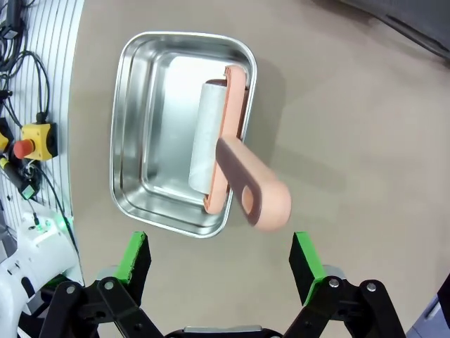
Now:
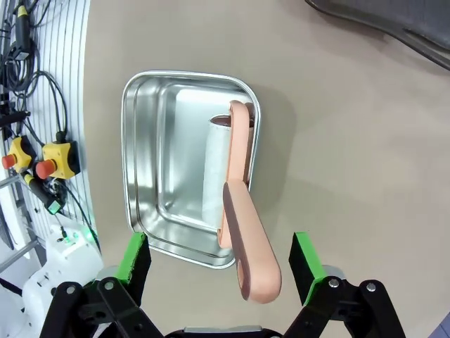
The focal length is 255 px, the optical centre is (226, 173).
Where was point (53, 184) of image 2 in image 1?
[28, 167]
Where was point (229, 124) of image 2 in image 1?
[225, 84]
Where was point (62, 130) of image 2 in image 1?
[43, 111]
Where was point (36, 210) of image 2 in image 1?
[8, 198]
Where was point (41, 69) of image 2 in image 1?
[28, 49]
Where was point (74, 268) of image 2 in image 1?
[45, 256]
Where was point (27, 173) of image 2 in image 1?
[2, 157]
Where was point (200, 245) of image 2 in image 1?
[184, 215]
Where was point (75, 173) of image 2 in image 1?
[52, 156]
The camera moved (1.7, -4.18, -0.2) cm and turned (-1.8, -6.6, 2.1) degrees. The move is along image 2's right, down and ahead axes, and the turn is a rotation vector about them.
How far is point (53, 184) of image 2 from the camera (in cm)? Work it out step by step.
Same point in image 1: (28, 167)
Lens distortion: too large to triangulate
Depth by eye ≈ 56.0 cm
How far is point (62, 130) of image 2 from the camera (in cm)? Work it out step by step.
Same point in image 1: (43, 111)
Lens distortion: too large to triangulate
Depth by eye ≈ 52.2 cm
